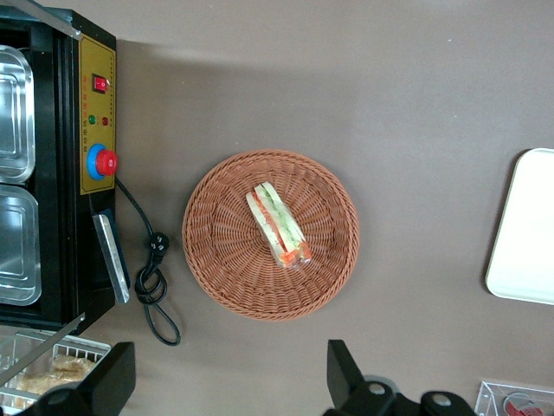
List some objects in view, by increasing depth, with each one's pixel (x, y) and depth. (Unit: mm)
1. black toaster oven: [58, 159]; 467 mm
2. clear plastic lid: [17, 159]; 468 mm
3. wrapped sandwich: [289, 248]; 480 mm
4. clear plastic lid: [20, 278]; 505 mm
5. white tray: [521, 264]; 588 mm
6. round wicker tray: [226, 252]; 612 mm
7. packaged bread: [65, 369]; 640 mm

